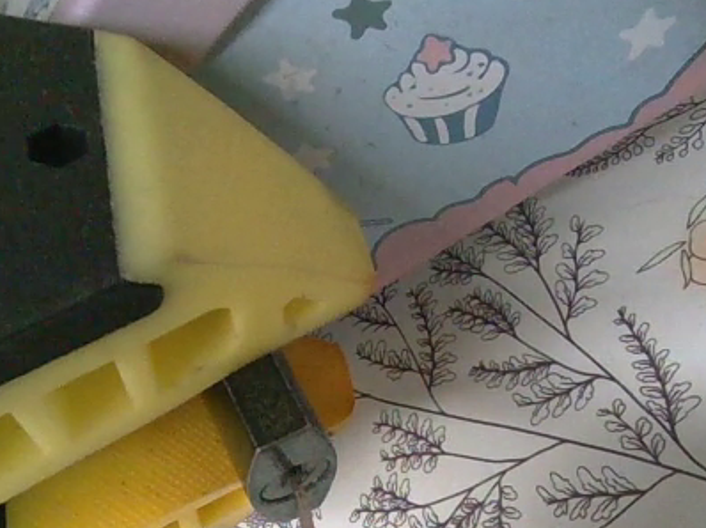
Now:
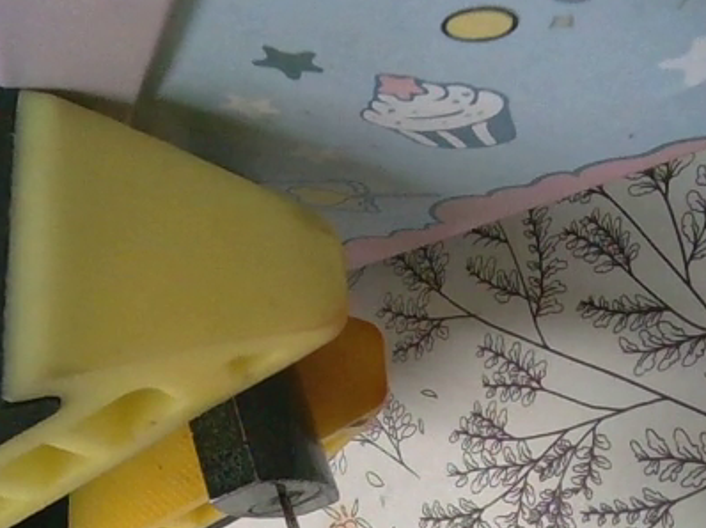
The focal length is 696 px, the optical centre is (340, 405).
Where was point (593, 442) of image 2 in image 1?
[499, 494]
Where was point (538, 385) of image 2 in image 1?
[438, 450]
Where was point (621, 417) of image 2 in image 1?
[524, 466]
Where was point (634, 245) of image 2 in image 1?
[515, 313]
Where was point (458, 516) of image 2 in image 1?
out of view
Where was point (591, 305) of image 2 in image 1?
[482, 369]
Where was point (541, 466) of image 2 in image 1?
out of view
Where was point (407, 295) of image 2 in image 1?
hidden
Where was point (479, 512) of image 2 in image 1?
out of view
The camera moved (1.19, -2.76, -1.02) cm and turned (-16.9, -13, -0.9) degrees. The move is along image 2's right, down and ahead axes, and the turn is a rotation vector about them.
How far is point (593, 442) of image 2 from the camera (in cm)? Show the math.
Same point in image 1: (499, 494)
Lens distortion: small
Corrected for the turn = (499, 494) rotated by (16.9, 13, 0.9) degrees = (680, 289)
Disparity in y = 289 - 442 = -153 px
Pixels from centre = 289 - 405 = -116 px
Depth = (focal length * move down - pixels from centre * move ahead) / disparity = (696 * (-2.76) - (-116) * (-1.02)) / (-153) = (-1920.96 - 118.32) / (-153) = -2039.28 / (-153) = 13.3 cm
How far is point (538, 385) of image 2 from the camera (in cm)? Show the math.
Same point in image 1: (438, 450)
Lens distortion: small
Corrected for the turn = (438, 450) rotated by (16.9, 13, 0.9) degrees = (614, 240)
Disparity in y = 240 - 385 = -145 px
Pixels from centre = 240 - 405 = -165 px
Depth = (focal length * move down - pixels from centre * move ahead) / disparity = (696 * (-2.76) - (-165) * (-1.02)) / (-145) = (-1920.96 - 168.3) / (-145) = -2089.26 / (-145) = 14.4 cm
